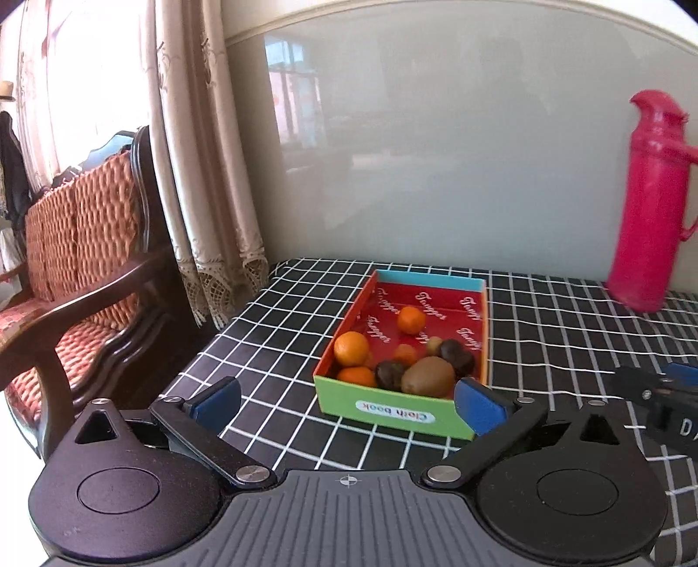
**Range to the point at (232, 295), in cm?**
73.3

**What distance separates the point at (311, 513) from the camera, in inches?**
2.0

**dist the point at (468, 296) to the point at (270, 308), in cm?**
31.9

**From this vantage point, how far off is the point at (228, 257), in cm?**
71.4

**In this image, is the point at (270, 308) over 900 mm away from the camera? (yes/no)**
no

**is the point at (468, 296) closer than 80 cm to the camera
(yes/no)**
yes

